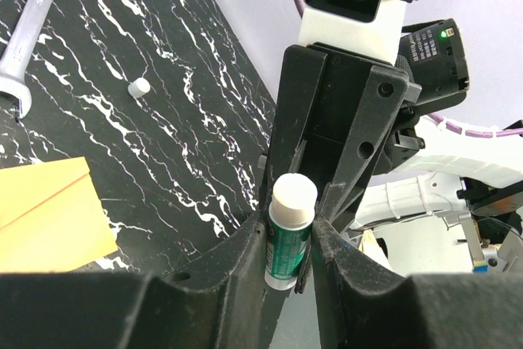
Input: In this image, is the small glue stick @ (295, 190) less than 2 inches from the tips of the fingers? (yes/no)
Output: yes
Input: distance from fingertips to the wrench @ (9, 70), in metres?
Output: About 0.335 metres.
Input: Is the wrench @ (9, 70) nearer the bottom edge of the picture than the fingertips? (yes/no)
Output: No.
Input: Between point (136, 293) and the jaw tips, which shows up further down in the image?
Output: Point (136, 293).
